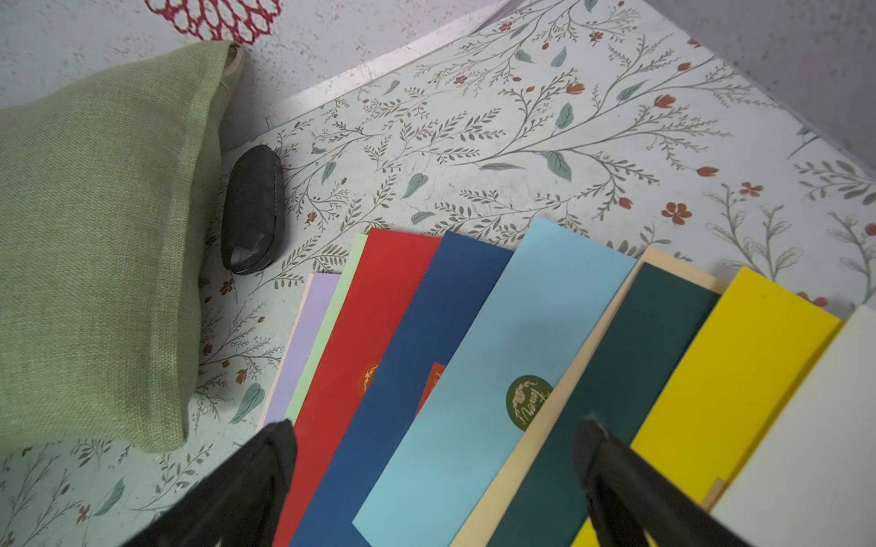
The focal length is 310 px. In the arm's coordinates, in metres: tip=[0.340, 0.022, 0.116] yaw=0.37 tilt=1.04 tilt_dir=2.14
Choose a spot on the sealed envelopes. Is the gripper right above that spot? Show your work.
Sealed envelopes: pixel (473, 355)
Where the gripper would land: (491, 454)
Gap right in the image ~ -0.007 m
Gap up in the image ~ 0.055 m
Image right, in the arm's axes = (cos(yaw), sin(yaw)) = (cos(0.37), sin(0.37)) = (0.932, 0.362)
Image up, in the arm's axes = (-sin(yaw), cos(yaw)) = (-0.362, 0.932)
Move = gap right * image right + gap up * image up = -0.007 * (0.932, 0.362) + 0.055 * (-0.362, 0.932) = (-0.026, 0.049) m
New position = tip + move = (0.340, 0.022) + (-0.026, 0.049) = (0.314, 0.071) m
Length of the move = sqrt((-0.026)**2 + 0.049**2) = 0.055 m
Lined up (within 0.02 m)? 0.055 >= 0.02, so no
